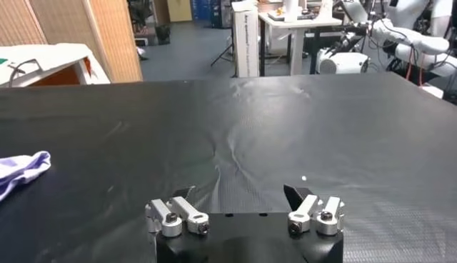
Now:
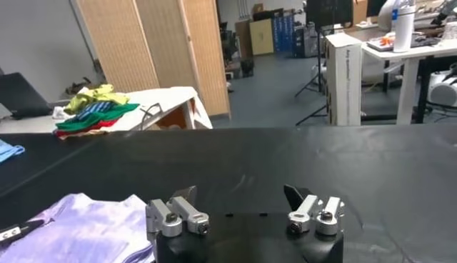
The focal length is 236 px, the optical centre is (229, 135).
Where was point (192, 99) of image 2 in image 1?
[86, 59]
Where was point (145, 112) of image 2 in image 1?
[14, 69]
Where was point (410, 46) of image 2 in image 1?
[297, 18]
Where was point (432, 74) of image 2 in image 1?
[320, 50]
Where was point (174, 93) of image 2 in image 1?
[60, 51]
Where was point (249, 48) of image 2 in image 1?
[166, 13]
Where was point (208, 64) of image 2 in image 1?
[113, 24]
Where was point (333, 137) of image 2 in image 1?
[212, 87]
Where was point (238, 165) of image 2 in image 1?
[115, 115]
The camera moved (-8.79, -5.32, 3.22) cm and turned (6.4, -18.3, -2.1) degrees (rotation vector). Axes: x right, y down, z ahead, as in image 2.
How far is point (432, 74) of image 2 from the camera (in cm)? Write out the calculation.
Match in image 1: (320, 50)
Lens distortion: small
With the camera's turn undone = (320, 50) rotated by (-6.4, 18.3, 2.1) degrees = (420, 70)
Parallax in x = 420 - 432 = -12 px
Pixels from centre = 420 - 229 = 191 px
Depth = (focal length * move right - pixels from centre * move ahead) / parallax = (236 * (-8.79) - 191 * 3.22) / (-12) = (-2074.44 - 615.02) / (-12) = -2689.46 / (-12) = 224.1 cm
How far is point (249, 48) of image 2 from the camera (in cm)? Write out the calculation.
Match in image 1: (166, 13)
Lens distortion: small
With the camera's turn undone = (166, 13) rotated by (-6.4, 18.3, 2.1) degrees = (248, 47)
Parallax in x = 248 - 249 = -1 px, too small to triangulate
Estimated depth ≈ 671.9 cm
